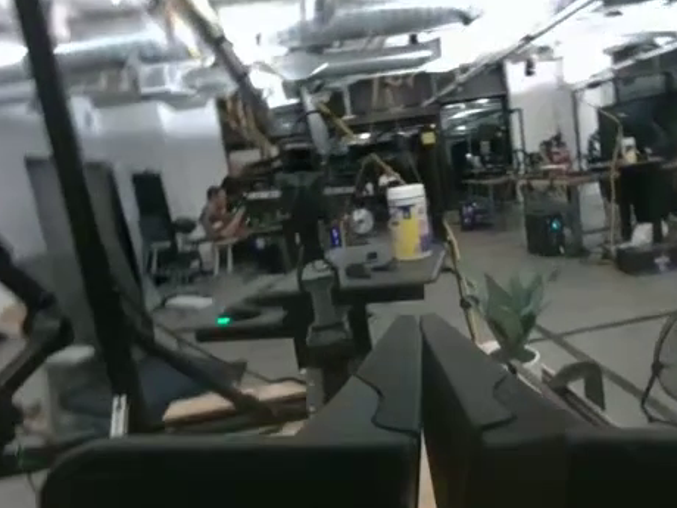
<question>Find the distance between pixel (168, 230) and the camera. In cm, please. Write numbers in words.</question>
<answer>Five hundred twenty-four centimetres</answer>
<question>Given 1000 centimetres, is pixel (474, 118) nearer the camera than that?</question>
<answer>Yes</answer>
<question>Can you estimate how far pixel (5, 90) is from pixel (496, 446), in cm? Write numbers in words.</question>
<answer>Five hundred thirty-one centimetres</answer>
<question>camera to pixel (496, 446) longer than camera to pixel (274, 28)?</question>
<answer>No</answer>
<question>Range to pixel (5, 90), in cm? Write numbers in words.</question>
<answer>Four hundred twenty-nine centimetres</answer>
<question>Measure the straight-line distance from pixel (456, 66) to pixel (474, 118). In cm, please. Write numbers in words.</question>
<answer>Sixty-two centimetres</answer>
